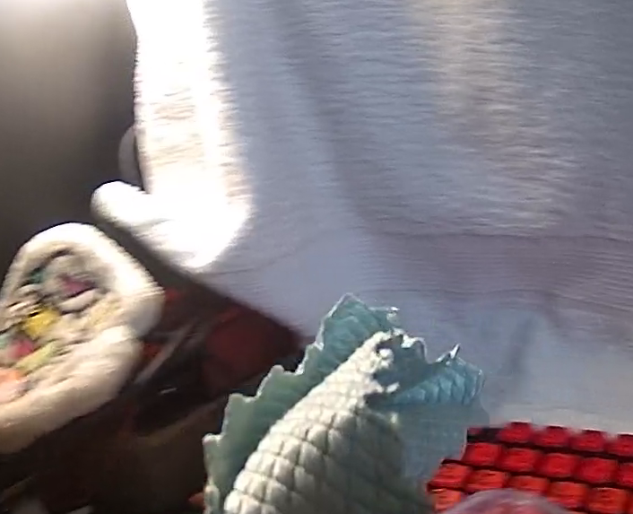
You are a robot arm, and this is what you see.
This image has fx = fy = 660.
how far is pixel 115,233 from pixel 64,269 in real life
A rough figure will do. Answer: 5 cm
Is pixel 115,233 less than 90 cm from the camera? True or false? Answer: True
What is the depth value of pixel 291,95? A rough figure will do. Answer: 35 cm
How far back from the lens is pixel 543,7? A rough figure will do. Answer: 28 cm
